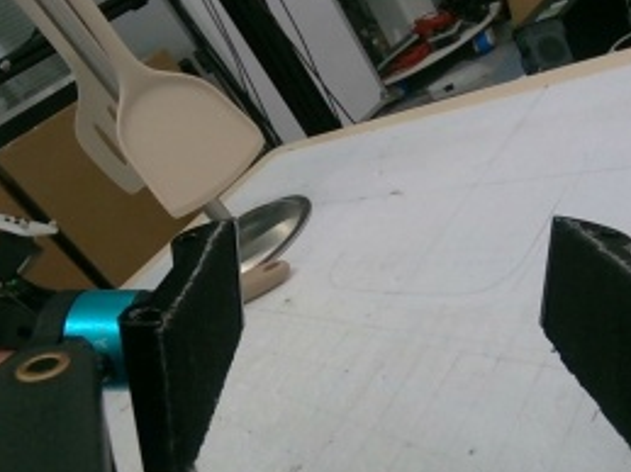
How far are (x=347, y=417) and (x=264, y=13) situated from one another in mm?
1466

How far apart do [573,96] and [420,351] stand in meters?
0.234

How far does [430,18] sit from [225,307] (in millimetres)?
3167

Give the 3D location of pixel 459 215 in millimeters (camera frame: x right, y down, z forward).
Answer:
(90, -13, 327)

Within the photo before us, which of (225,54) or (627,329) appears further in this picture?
(225,54)

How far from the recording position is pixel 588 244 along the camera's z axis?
85 millimetres

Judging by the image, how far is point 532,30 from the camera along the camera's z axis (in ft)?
5.099

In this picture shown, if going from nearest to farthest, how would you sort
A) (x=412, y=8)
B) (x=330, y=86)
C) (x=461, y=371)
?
(x=461, y=371) < (x=330, y=86) < (x=412, y=8)

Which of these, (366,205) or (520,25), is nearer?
(366,205)

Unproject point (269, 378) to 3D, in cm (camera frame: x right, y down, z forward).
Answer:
(-2.6, 8.2, 30.5)

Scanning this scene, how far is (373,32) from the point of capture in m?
3.183

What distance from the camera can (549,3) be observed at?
1.609m

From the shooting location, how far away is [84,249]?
192.8 centimetres

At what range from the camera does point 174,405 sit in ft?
0.241

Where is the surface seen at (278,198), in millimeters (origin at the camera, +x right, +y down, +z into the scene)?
(-38, -40, 561)

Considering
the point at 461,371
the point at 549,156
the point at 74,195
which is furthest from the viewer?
the point at 74,195

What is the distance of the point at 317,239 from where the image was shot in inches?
16.50

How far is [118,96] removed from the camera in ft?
1.303

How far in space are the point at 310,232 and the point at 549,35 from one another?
1.419 m

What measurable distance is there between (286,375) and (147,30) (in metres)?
2.264

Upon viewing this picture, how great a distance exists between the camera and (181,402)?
0.248ft

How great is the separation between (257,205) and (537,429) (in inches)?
17.17
